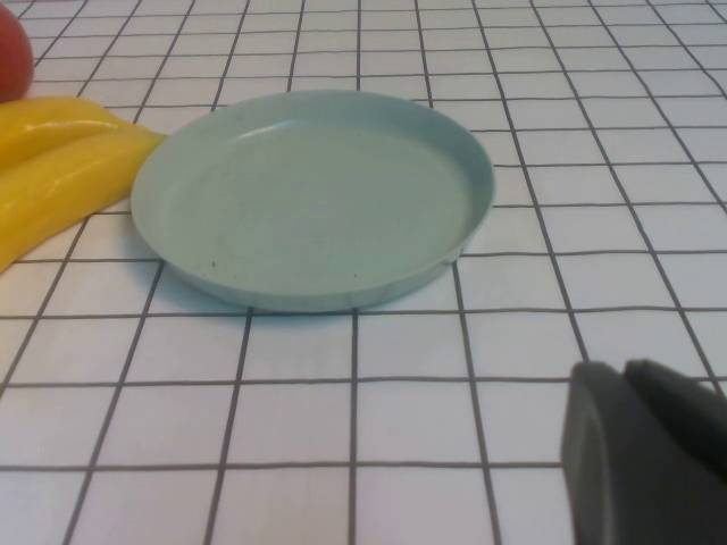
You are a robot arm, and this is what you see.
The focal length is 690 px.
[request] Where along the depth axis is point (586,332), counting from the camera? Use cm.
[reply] about 31.3 centimetres
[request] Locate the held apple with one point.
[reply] can't see any held apple
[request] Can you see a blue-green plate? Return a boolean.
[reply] true
